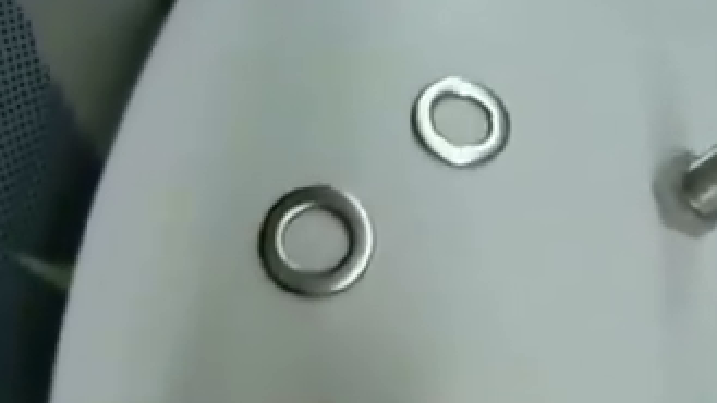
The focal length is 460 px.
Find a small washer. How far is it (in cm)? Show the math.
Location: (454, 155)
Endpoints: (416, 100), (504, 144)
Apparent span = sqrt((504 - 416)^2 + (144 - 100)^2) = 98 px
Real span: about 3.4 cm
Depth = focal length * real span / apparent span = 460 * 3.4 / 98 = 16.0 cm
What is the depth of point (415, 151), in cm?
15.2
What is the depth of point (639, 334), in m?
0.131
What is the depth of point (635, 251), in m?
0.139
